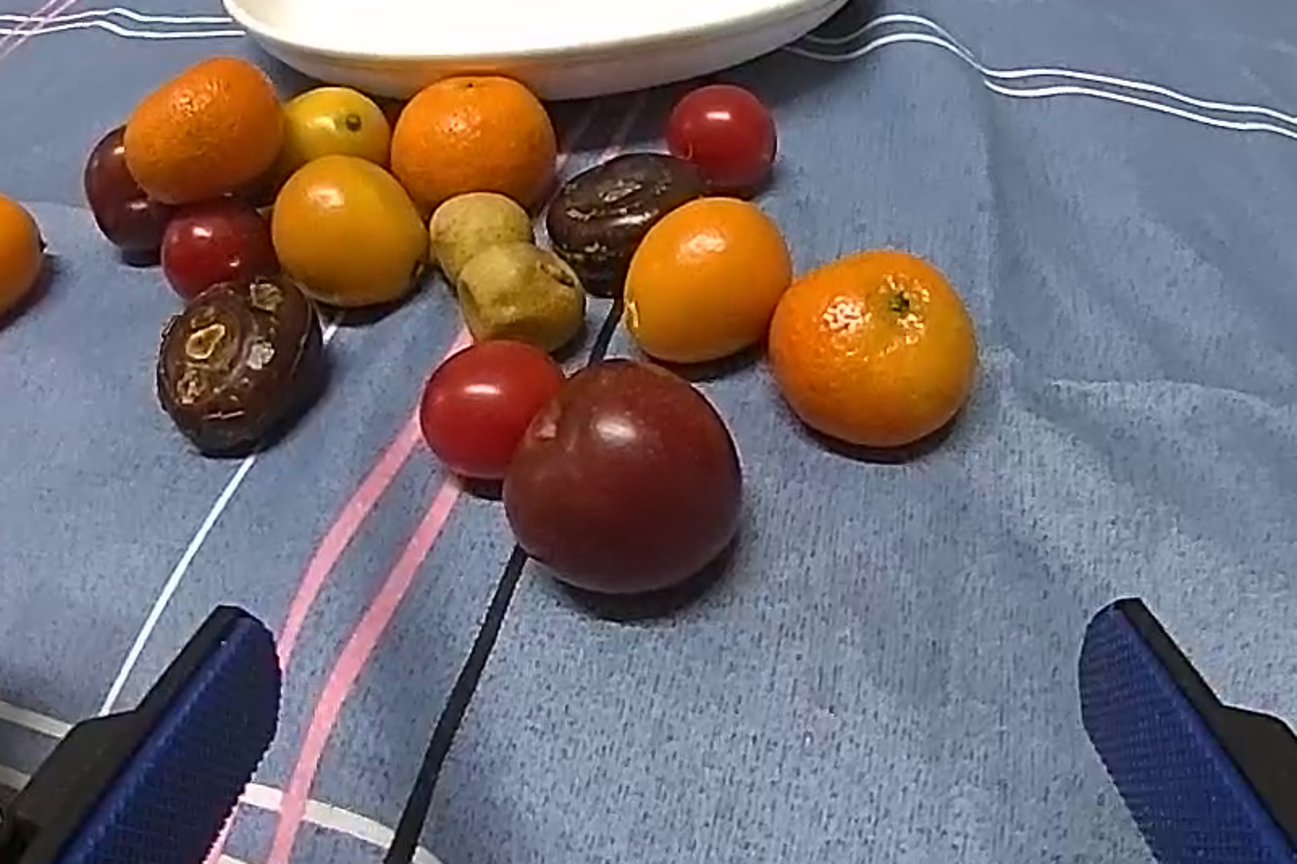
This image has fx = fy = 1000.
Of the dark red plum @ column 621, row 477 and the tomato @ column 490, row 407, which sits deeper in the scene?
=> the tomato
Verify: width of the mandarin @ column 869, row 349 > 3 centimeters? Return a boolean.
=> true
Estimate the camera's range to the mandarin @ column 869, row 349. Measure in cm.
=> 19.4 centimeters
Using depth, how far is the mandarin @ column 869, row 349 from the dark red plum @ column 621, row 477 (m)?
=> 0.060 meters
